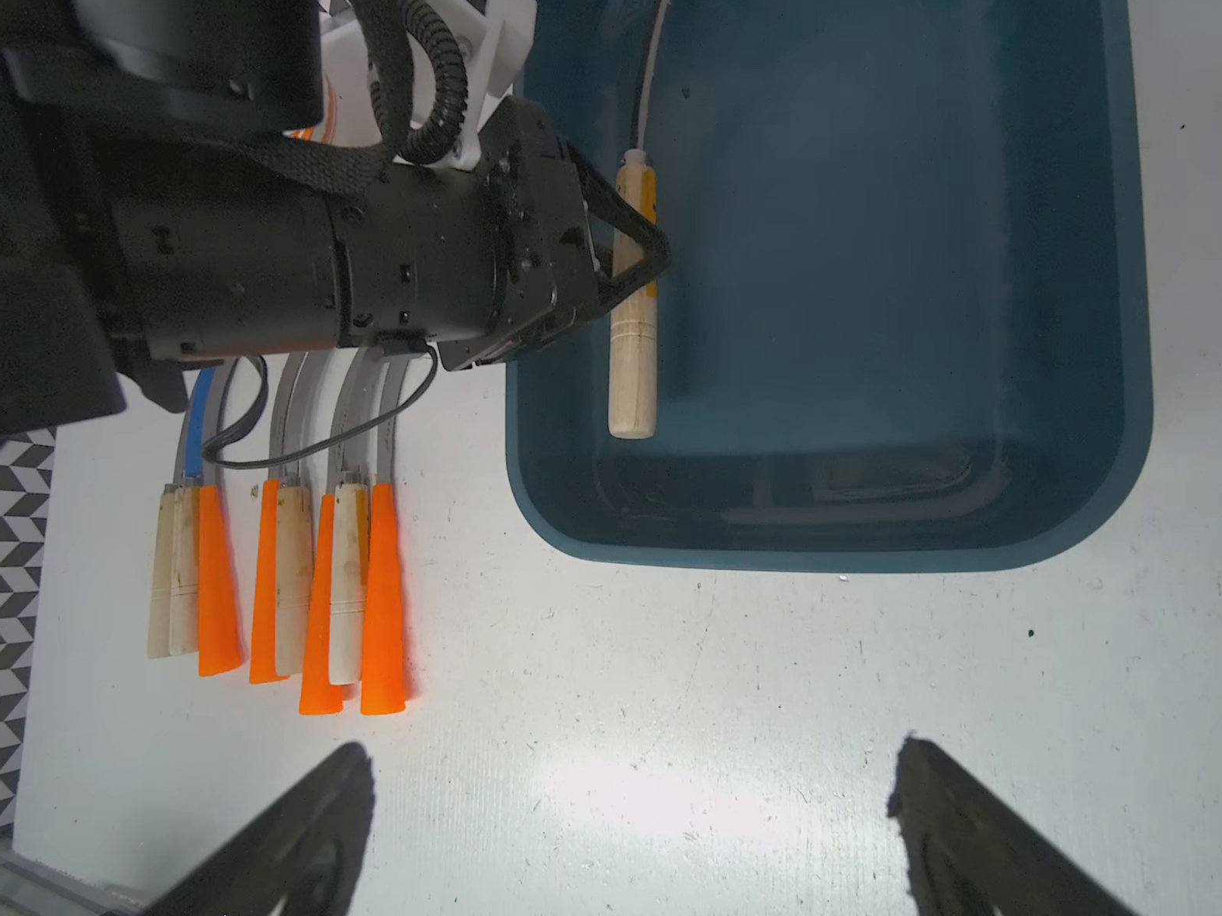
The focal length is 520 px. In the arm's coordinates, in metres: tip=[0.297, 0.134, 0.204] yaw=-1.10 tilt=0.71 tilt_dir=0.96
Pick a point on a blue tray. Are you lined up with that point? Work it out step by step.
Blue tray: at (540, 468)
Where the gripper would land if lowered straight down: (735, 622)
Error right in the image ≈ -0.092 m
Error up in the image ≈ 0.074 m
Image right, in the arm's axes = (cos(yaw), sin(yaw)) = (cos(-1.10), sin(-1.10)) = (0.454, -0.891)
Image up, in the arm's axes = (-sin(yaw), cos(yaw)) = (0.891, 0.454)
Move = error right × image right + error up × image up = -0.092 × (0.454, -0.891) + 0.074 × (0.891, 0.454) = (0.024, 0.116) m
Target = tip + move = (0.297, 0.134) + (0.024, 0.116) = (0.321, 0.250) m
Length of the move = √(0.024² + 0.116²) = 0.118 m
Lined up (within 0.02 m)? 0.118 ≥ 0.02, so no
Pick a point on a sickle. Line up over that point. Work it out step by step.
Sickle: at (630, 371)
Where the gripper would land if lowered straight down: (735, 622)
Error right in the image ≈ -0.041 m
Error up in the image ≈ 0.117 m
Image right, in the arm's axes = (cos(yaw), sin(yaw)) = (cos(-1.10), sin(-1.10)) = (0.454, -0.891)
Image up, in the arm's axes = (-sin(yaw), cos(yaw)) = (0.891, 0.454)
Move = error right × image right + error up × image up = -0.041 × (0.454, -0.891) + 0.117 × (0.891, 0.454) = (0.086, 0.090) m
Target = tip + move = (0.297, 0.134) + (0.086, 0.090) = (0.383, 0.224) m
Length of the move = √(0.086² + 0.090²) = 0.124 m
Already lined up (within 0.02 m)? 0.124 ≥ 0.02, so no
